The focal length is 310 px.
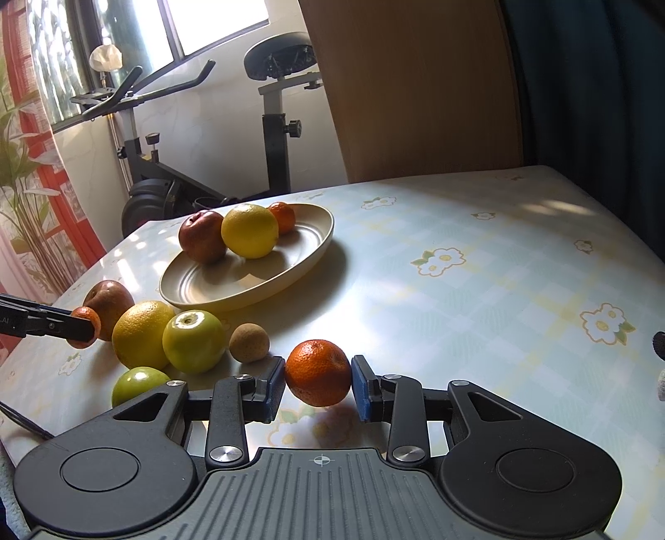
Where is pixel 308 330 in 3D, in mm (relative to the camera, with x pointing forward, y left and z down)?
(227, 8, 29)

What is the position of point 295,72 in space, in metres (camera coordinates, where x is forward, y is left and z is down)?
(0.704, 0.067, -0.605)

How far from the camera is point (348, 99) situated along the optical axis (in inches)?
17.18

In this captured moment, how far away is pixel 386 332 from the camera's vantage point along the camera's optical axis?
0.668 feet

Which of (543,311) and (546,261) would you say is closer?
(543,311)

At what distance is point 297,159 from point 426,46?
833 millimetres

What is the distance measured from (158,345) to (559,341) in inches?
10.88

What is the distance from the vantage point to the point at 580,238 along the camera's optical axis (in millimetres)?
215

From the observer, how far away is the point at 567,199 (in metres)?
0.281

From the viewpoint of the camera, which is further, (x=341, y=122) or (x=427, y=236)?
(x=341, y=122)

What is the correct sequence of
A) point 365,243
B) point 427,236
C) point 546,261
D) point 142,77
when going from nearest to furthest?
point 546,261 → point 427,236 → point 365,243 → point 142,77

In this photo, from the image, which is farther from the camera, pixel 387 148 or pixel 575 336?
pixel 387 148

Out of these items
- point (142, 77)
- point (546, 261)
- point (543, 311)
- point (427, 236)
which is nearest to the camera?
point (543, 311)

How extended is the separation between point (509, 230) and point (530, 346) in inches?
5.93

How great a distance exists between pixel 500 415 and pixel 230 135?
130.5 centimetres

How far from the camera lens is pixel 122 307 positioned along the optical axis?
27.4cm

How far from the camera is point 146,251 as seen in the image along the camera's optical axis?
504 millimetres

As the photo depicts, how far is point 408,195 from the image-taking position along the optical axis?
1.266 feet

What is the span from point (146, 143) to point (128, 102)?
0.648ft

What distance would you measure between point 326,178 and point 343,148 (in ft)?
2.254

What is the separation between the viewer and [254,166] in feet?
3.866

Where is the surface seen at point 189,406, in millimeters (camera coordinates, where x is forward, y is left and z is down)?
(84, 40, 35)

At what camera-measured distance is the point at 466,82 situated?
36.6 cm
